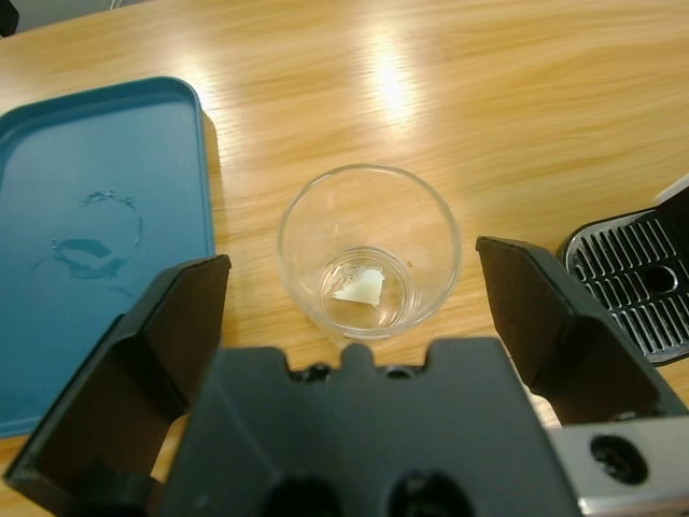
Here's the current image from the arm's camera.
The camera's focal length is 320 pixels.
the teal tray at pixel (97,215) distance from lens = 0.22m
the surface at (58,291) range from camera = 0.20m
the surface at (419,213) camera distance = 0.22m
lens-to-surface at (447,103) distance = 0.25m
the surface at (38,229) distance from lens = 0.21m
